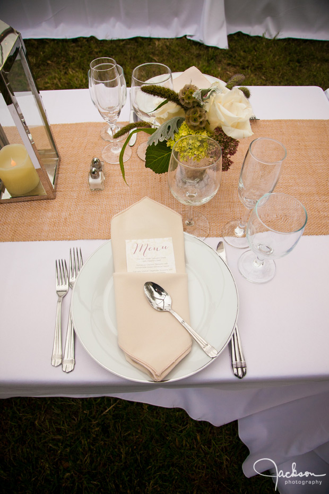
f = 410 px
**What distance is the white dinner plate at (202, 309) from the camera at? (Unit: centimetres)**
62.7

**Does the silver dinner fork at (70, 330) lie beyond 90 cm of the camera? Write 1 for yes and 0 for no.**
0

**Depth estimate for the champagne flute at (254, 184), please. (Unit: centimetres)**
68.4

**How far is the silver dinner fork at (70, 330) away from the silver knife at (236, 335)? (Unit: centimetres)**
25.3

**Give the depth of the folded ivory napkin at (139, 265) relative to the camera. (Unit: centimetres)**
66.3

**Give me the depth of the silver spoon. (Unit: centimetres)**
61.4

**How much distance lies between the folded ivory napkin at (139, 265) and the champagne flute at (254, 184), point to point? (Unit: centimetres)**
23.4

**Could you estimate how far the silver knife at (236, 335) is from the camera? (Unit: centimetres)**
62.5

